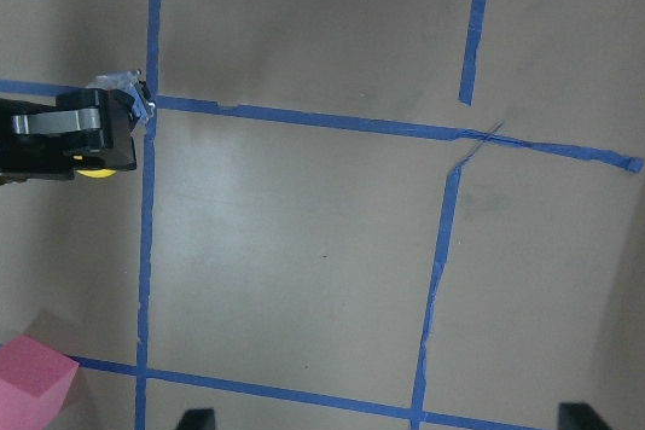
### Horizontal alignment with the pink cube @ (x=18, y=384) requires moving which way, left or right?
left

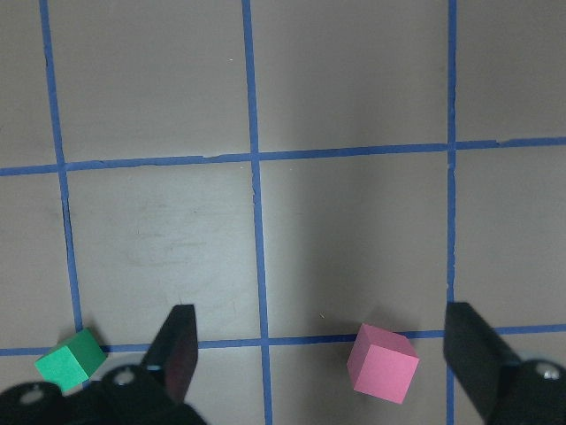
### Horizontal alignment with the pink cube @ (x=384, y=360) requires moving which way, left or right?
right

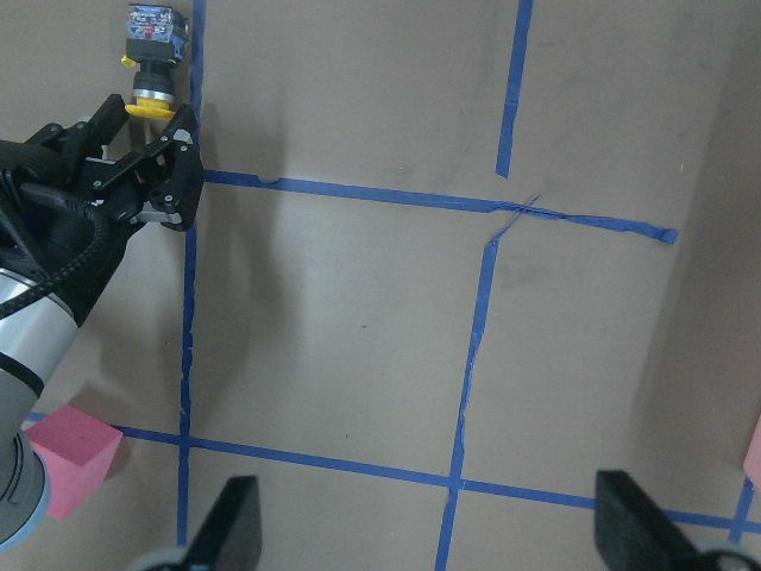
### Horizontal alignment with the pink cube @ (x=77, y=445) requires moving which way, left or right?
left

